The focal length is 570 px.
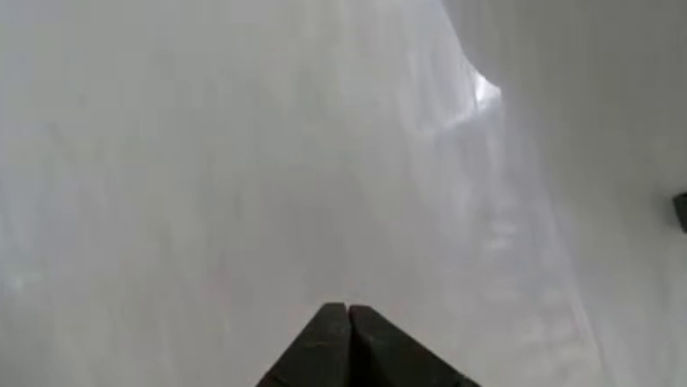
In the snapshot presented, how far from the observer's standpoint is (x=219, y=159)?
17.7 cm

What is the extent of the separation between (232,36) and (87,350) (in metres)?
0.11

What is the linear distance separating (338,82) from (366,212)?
0.04m

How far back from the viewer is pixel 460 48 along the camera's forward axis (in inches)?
6.92

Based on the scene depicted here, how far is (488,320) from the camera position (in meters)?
0.18

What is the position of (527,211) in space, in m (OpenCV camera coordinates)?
(0.054, 0.006, 0.177)

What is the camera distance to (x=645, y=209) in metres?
0.18

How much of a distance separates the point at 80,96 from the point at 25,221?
0.149 feet

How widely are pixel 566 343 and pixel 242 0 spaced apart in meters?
0.14

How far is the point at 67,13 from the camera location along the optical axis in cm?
17.6

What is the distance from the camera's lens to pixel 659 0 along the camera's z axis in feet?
0.58

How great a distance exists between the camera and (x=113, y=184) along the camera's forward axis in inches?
7.01

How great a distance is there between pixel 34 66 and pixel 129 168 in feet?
0.15

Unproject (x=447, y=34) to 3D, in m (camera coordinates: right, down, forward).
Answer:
(0.030, -0.047, 0.175)

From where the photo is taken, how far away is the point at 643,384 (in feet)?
0.59

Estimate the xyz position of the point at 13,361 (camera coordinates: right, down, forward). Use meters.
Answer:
(-0.113, 0.057, 0.183)

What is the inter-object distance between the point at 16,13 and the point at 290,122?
3.71 inches

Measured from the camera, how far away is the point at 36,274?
180 millimetres
